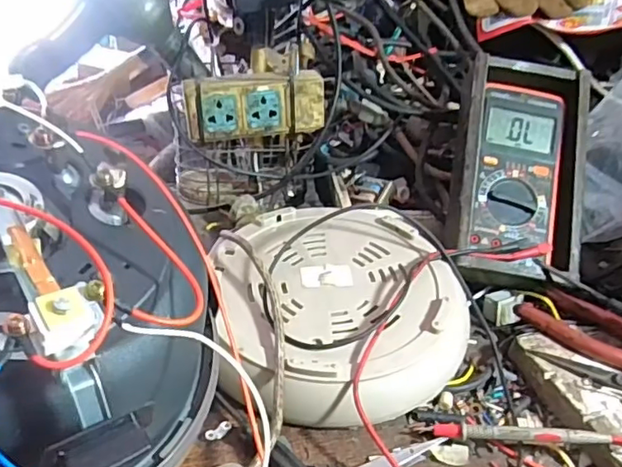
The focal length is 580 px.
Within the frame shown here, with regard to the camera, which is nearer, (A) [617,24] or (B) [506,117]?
(B) [506,117]

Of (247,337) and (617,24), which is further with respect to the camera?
(617,24)

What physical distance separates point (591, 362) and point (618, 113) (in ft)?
0.93

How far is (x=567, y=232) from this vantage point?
0.51 m

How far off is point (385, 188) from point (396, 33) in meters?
0.23

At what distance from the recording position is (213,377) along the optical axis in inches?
14.10

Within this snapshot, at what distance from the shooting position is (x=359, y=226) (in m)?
0.52

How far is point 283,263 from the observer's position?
0.47 m

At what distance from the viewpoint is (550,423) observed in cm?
41.6

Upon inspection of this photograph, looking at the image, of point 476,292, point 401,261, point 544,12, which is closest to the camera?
point 401,261

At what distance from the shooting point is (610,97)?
63.8cm

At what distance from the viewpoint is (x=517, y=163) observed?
0.54 m

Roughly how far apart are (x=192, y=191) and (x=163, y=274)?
1.286 ft

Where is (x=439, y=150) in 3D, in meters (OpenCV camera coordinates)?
(0.133, -0.083, 0.621)

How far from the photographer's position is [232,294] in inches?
17.34

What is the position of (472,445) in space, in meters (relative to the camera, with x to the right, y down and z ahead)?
(0.113, 0.149, 0.390)

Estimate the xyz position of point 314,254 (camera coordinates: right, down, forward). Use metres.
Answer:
(0.002, 0.019, 0.487)

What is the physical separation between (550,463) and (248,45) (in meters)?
0.45

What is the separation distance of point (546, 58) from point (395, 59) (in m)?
0.20

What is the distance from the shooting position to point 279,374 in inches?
14.71

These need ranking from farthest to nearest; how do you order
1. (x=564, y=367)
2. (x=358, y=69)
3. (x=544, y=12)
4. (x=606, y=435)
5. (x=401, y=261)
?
1. (x=544, y=12)
2. (x=358, y=69)
3. (x=401, y=261)
4. (x=564, y=367)
5. (x=606, y=435)

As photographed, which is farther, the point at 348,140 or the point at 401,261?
the point at 348,140

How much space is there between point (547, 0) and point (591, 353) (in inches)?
17.40
